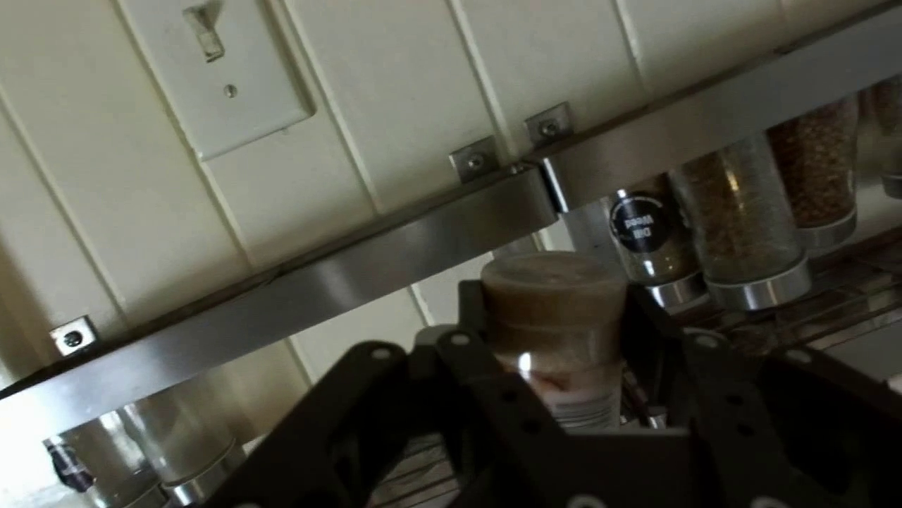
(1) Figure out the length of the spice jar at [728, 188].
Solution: Approx. 7.4 cm
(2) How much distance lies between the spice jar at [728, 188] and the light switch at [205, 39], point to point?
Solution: Approx. 27.2 cm
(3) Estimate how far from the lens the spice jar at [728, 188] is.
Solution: Approx. 22.7 cm
